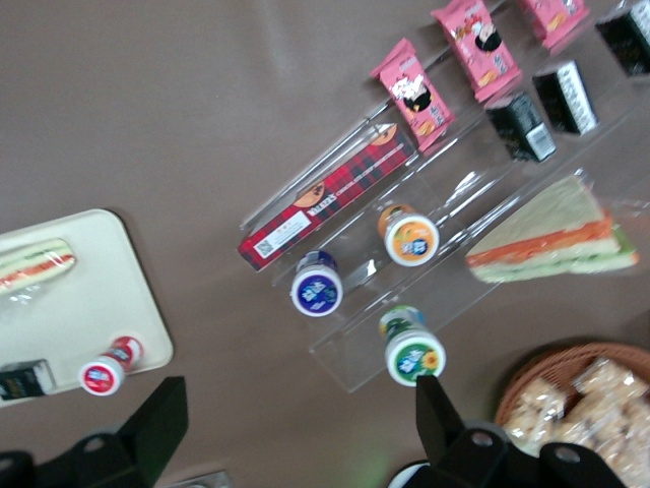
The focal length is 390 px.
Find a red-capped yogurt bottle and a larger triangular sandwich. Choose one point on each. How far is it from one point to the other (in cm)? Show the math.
Red-capped yogurt bottle: at (103, 375), depth ≈ 54.8 cm
Larger triangular sandwich: at (561, 233), depth ≈ 35.4 cm
Difference in the image plane ≈ 56.6 cm
Depth difference = 54.8 - 35.4 = 19.4 cm
Total distance = sqrt(difference in the image plane^2 + depth difference^2) = sqrt(56.6^2 + 19.4^2) = 59.8 cm
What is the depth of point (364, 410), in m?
0.663
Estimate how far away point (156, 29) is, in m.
0.511
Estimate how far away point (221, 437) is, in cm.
67.4
